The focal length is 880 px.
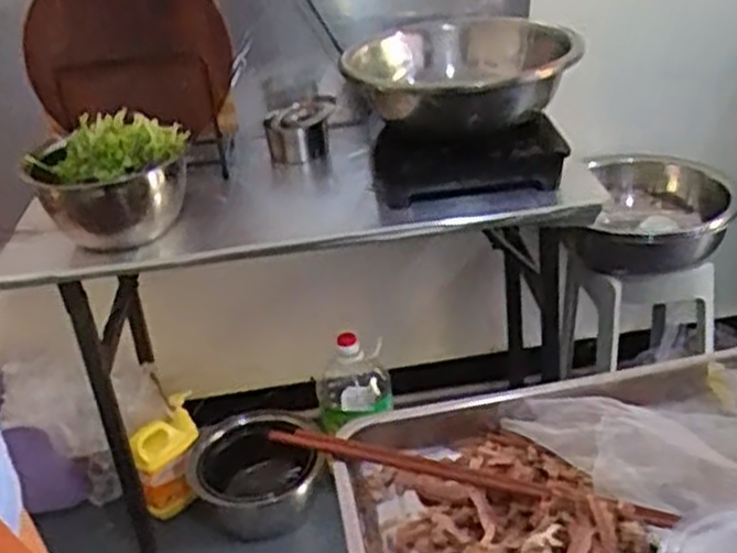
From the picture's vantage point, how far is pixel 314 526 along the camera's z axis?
1.810 metres

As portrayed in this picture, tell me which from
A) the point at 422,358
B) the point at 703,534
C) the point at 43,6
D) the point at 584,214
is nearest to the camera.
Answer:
the point at 703,534

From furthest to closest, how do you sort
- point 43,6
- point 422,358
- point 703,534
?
1. point 422,358
2. point 43,6
3. point 703,534

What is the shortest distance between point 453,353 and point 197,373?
61.5 cm

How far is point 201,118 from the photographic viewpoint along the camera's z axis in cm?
168.1

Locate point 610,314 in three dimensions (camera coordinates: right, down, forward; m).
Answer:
(0.526, 0.082, 1.902)

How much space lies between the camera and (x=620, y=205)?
1966 millimetres

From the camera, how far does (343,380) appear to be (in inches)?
74.96

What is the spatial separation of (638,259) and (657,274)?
6.6cm

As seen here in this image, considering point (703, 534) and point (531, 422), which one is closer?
point (703, 534)

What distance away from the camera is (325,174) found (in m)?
1.756

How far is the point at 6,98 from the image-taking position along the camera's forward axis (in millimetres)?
1545

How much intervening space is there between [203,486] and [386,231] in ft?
2.390

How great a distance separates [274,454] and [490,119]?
0.905m

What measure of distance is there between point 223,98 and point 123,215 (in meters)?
0.320

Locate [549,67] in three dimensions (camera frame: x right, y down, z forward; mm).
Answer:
(304, -351, 1476)

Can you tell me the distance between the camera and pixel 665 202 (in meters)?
1.982

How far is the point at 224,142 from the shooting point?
65.22 inches

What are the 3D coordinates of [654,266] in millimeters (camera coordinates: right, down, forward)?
(611, -22, 1867)

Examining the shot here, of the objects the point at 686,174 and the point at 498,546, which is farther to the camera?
the point at 686,174

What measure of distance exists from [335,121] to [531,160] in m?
0.510

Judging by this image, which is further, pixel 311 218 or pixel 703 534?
pixel 311 218

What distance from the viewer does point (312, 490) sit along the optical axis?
1.840 meters
